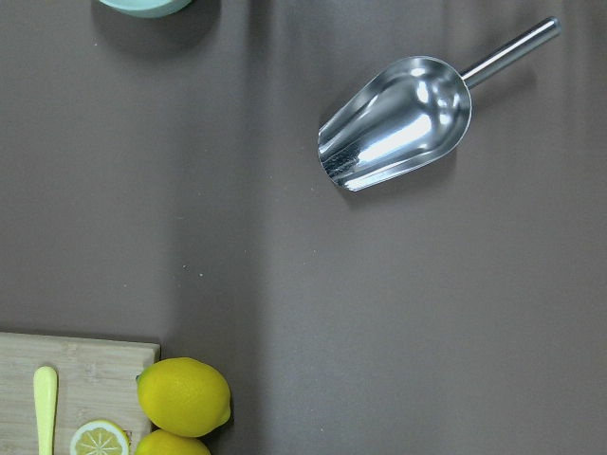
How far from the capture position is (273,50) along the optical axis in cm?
44.5

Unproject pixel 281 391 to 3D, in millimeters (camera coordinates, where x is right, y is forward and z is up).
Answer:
(-24, 444, -168)

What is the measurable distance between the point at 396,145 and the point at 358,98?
57 millimetres

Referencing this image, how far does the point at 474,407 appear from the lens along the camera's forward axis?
1.428 ft

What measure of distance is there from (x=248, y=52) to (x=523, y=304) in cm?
37.4

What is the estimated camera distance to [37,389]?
0.432 m

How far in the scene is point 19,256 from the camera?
1.497 feet

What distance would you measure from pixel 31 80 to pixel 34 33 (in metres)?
0.049

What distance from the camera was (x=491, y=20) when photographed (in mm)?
435

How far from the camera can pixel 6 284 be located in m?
0.457

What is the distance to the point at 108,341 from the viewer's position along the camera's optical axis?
439 mm

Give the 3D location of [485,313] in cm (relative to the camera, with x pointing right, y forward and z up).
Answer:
(17.9, 43.5, -8.7)

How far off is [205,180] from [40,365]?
0.813ft

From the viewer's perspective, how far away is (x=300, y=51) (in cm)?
44.4

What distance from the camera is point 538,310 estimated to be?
1.419 ft

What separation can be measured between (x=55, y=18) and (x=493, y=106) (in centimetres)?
45.8

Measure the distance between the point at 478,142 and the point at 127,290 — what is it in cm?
38.5

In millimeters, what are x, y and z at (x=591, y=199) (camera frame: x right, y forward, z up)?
(282, 430, 26)
